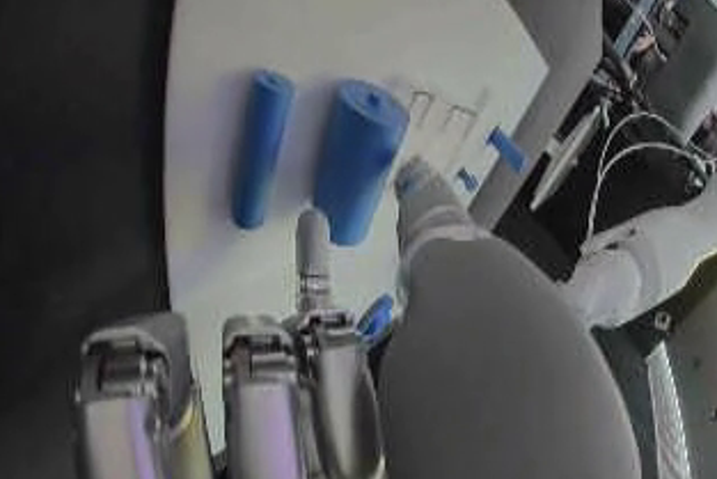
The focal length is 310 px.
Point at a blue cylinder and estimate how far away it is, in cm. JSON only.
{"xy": [367, 127], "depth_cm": 11.6}
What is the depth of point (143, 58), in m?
0.063
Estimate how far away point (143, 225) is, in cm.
9.4
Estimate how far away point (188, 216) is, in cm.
10.6
